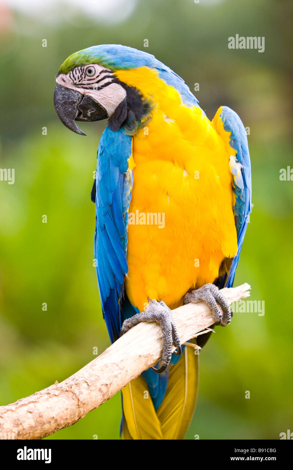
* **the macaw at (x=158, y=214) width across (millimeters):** 212
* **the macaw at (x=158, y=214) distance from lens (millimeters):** 771
